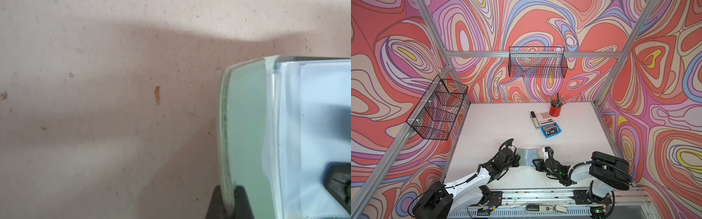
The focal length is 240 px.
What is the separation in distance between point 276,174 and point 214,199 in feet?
0.208

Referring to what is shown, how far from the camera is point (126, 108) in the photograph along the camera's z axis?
136 millimetres

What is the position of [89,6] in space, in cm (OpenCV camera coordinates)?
(-4.4, -5.2, 13.1)

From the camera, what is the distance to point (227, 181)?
0.093 metres

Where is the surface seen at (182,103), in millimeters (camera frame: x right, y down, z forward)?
(5, -4, 145)

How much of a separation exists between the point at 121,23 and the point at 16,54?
0.047 metres

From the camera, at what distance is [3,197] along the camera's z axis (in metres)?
0.122

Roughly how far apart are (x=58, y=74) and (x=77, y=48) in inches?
0.57

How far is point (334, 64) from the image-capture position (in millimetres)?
124

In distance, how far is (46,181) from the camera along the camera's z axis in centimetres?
12.6

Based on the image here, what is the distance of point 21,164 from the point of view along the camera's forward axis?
124 millimetres

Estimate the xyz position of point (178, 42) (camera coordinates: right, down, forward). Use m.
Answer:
(0.002, -0.039, 0.145)

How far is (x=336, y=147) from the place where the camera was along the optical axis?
134 millimetres

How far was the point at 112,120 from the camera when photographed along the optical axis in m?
0.134

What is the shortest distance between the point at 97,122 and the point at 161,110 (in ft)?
0.105

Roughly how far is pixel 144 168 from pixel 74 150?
0.112 feet

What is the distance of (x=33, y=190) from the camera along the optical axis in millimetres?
125
